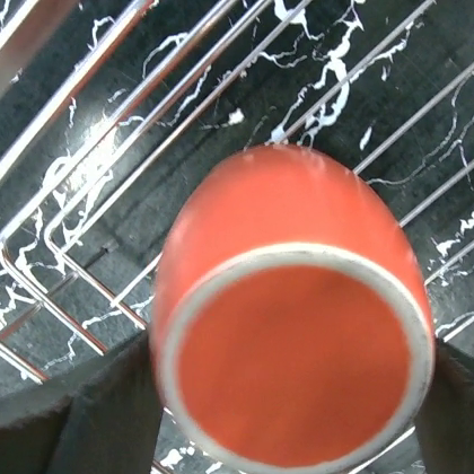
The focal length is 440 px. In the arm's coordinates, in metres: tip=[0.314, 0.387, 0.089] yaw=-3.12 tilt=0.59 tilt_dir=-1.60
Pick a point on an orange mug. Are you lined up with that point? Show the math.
Orange mug: pixel (292, 339)
Spot straight below the gripper: (285, 333)
Error right in the image ≈ 0.000 m
Error up in the image ≈ 0.020 m
Image right, in the arm's axes = (cos(yaw), sin(yaw)) = (cos(-3.12), sin(-3.12)) = (-1.000, -0.022)
Image up, in the arm's axes = (-sin(yaw), cos(yaw)) = (0.022, -1.000)
Move = error right × image right + error up × image up = 0.000 × (-1.000, -0.022) + 0.020 × (0.022, -1.000) = (0.000, -0.020) m
Goal = tip + move = (0.314, 0.387) + (0.000, -0.020) = (0.314, 0.367) m
Distance to move = √(0.000² + (-0.020)²) = 0.02000 m
Lined up (within 0.02 m)? 0.02000 ≥ 0.02, so no
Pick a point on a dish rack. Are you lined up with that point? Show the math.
Dish rack: pixel (38, 225)
Spot straight below the gripper: (285, 333)
Error right in the image ≈ -0.115 m
Error up in the image ≈ 0.025 m
Image right, in the arm's axes = (cos(yaw), sin(yaw)) = (cos(-3.12), sin(-3.12)) = (-1.000, -0.022)
Image up, in the arm's axes = (-sin(yaw), cos(yaw)) = (0.022, -1.000)
Move = error right × image right + error up × image up = -0.115 × (-1.000, -0.022) + 0.025 × (0.022, -1.000) = (0.116, -0.022) m
Goal = tip + move = (0.314, 0.387) + (0.116, -0.022) = (0.430, 0.365) m
Distance to move = √(0.116² + (-0.022)²) = 0.118 m
Lined up (within 0.02 m)? 0.118 ≥ 0.02, so no
